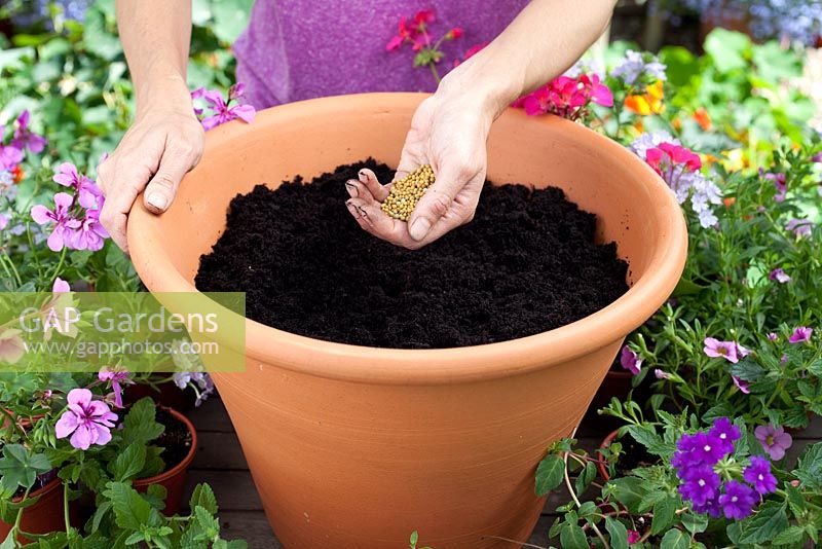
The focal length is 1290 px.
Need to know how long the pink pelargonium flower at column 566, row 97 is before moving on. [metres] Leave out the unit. 0.10
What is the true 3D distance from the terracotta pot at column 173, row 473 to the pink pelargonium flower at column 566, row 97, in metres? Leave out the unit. 0.53
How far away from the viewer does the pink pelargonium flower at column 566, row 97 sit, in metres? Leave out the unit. 1.30
